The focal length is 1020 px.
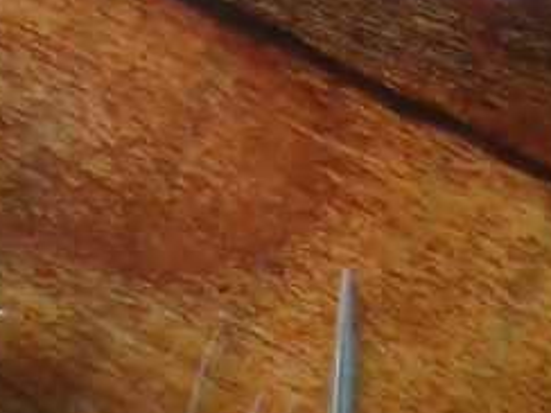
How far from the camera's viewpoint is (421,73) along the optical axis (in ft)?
1.041

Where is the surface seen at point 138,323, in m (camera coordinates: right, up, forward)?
(-0.043, -0.037, 0.327)

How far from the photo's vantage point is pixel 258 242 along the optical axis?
1.060 ft

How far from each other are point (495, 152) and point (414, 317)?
0.190 feet

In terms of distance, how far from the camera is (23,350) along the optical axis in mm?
331

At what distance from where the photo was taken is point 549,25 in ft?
1.024

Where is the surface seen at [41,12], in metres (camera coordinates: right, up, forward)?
(-0.072, 0.061, 0.327)

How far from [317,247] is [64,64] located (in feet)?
0.320

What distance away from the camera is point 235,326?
0.325 meters

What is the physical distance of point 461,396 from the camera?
31.9cm

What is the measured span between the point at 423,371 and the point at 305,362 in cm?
3.7

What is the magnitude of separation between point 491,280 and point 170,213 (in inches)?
4.07

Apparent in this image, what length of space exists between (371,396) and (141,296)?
0.079 meters

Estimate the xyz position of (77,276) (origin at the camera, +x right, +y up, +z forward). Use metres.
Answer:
(-0.062, -0.022, 0.329)

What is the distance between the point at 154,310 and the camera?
32.7 centimetres

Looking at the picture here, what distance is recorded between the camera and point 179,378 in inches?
12.87

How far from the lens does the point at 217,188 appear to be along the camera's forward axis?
32.4 cm
